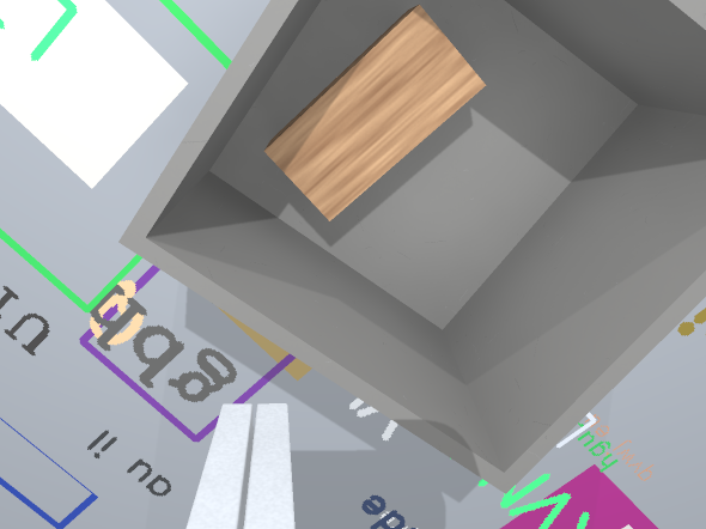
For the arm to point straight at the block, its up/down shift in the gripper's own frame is 5.8 centimeters up.
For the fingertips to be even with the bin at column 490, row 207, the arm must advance 11.1 centimeters.
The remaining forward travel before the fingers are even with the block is 8.5 centimeters.
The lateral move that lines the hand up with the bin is 8.0 centimeters to the right.
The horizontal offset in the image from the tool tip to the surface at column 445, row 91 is 5.4 centimeters to the right.
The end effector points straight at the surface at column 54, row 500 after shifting 10.2 centimeters to the left and 12.0 centimeters down.
